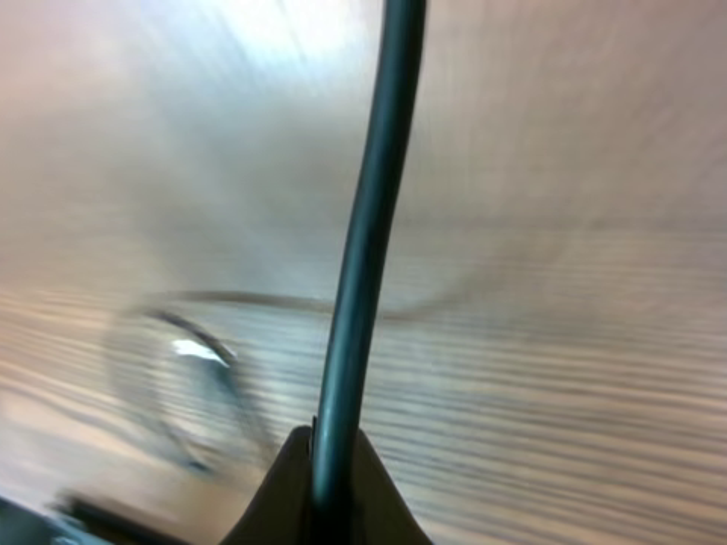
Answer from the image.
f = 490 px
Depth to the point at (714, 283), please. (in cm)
16 centimeters
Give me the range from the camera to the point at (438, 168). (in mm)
178 millimeters
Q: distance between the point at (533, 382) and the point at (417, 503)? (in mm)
102 millimeters
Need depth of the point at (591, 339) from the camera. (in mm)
183 millimeters
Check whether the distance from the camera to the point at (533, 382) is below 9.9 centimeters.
no
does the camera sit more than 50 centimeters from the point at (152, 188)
no
